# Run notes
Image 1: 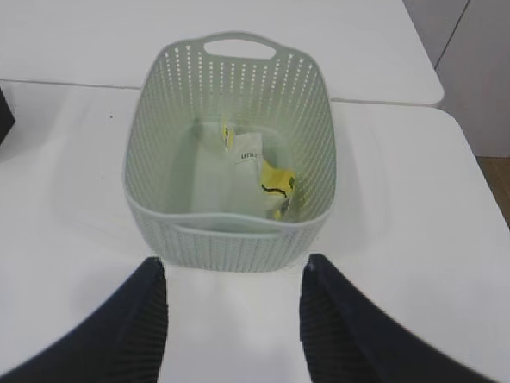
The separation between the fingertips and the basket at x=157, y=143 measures 265 mm.
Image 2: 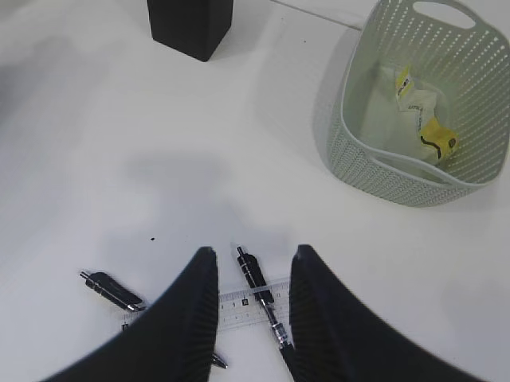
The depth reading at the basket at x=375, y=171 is 351 mm.
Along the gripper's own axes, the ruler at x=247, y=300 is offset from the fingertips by 2 mm to the left, 167 mm down and 166 mm forward.
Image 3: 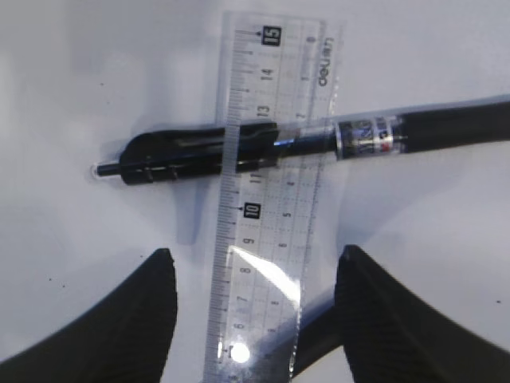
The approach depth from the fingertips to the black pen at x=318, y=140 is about 9 mm.
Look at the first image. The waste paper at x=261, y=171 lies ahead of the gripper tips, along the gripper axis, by 259 mm.
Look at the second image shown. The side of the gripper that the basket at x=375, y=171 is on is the right.
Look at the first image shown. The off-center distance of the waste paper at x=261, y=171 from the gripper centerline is 32 mm to the right.
